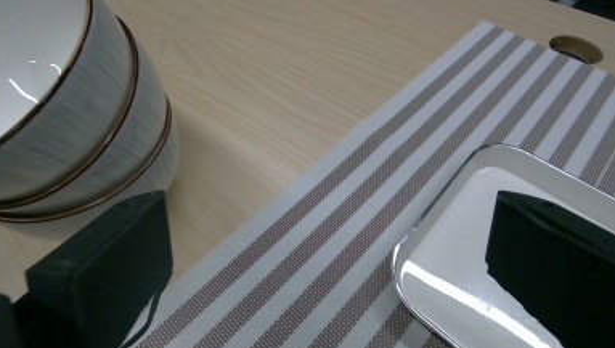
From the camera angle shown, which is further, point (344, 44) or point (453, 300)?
point (344, 44)

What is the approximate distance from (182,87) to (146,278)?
26.9 cm

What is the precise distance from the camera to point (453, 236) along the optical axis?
22.9 centimetres

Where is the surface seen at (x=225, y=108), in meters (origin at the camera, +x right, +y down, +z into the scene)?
(-0.070, -0.056, 0.297)

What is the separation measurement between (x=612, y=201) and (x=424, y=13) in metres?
0.266

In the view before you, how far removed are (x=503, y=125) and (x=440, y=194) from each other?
11.5cm

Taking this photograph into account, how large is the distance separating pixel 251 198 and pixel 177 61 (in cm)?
17.5

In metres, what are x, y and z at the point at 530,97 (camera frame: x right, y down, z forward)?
(0.199, -0.069, 0.316)

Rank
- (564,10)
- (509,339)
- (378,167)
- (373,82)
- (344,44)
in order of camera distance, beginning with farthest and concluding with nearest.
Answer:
1. (564,10)
2. (344,44)
3. (373,82)
4. (378,167)
5. (509,339)

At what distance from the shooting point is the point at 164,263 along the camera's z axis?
8.1 centimetres

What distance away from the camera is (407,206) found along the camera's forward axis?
0.800ft

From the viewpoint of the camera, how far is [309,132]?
0.928 ft

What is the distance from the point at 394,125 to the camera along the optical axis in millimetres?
289

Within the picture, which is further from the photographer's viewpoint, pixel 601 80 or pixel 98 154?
pixel 601 80

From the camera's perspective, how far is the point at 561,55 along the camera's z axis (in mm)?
356

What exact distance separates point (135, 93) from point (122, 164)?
0.034 m

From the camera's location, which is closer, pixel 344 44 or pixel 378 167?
pixel 378 167

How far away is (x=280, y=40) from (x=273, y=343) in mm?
284

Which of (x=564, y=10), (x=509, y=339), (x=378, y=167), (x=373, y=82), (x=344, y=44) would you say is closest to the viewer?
(x=509, y=339)

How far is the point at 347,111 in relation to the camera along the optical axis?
0.298m

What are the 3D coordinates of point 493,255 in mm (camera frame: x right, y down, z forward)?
(46, 20, 87)

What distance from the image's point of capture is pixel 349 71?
33.0cm

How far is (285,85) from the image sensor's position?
31.6cm
